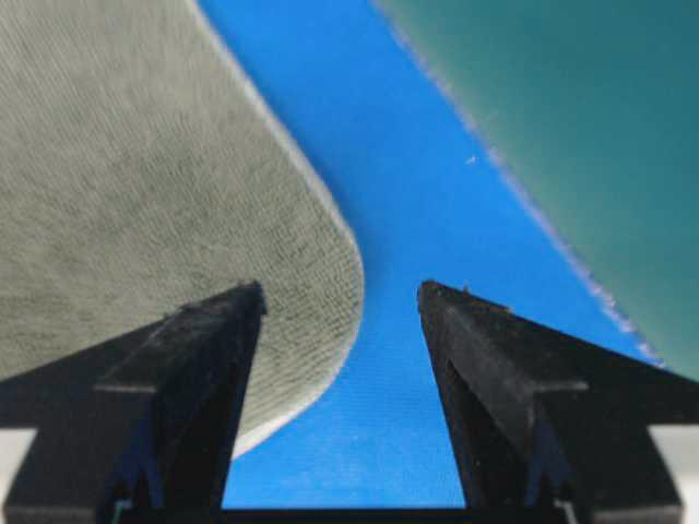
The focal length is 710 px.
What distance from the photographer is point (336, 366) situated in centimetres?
24.4

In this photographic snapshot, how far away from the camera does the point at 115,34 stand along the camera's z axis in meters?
0.250

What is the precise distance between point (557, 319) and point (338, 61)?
0.421ft

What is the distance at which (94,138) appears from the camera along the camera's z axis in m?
0.244

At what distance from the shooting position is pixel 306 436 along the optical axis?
24.6 cm

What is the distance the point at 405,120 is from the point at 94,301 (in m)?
0.131

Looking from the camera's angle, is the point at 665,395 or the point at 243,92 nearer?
the point at 665,395

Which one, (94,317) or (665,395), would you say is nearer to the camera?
(665,395)

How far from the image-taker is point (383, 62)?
27.2 centimetres

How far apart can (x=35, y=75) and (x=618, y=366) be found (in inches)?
8.72

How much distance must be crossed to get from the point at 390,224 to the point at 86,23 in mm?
129

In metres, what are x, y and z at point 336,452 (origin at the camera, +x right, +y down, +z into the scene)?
(-0.003, 0.063, 0.247)

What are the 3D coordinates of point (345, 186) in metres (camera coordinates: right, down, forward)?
(0.000, -0.032, 0.262)

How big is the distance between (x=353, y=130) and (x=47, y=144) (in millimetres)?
108

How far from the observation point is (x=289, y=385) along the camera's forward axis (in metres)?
0.239

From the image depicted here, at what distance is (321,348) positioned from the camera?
0.244 meters

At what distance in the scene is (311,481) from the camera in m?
0.244

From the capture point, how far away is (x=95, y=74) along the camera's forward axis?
247 mm

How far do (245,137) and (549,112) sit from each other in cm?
12.1

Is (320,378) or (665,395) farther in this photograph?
(320,378)

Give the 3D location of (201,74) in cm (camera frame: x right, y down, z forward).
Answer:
(-5.1, -7.1, 25.4)
